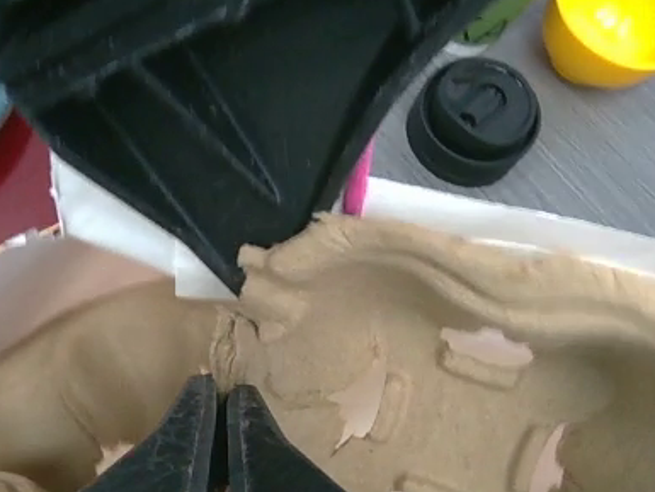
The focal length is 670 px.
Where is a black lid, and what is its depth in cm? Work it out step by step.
Position in the image: (473, 118)
Edges: (426, 168), (520, 74)
Size in the image = √((520 - 426)² + (168 - 74)²) = 133 px
Actual size ≈ 9.3 cm
Distance from the camera = focal length × actual size / size in the image = 670 × 9.3 / 133 = 46.8 cm
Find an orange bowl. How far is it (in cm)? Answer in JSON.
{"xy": [621, 19], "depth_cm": 52.3}
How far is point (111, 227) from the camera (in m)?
0.149
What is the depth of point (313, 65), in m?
0.106
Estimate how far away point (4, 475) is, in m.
0.180
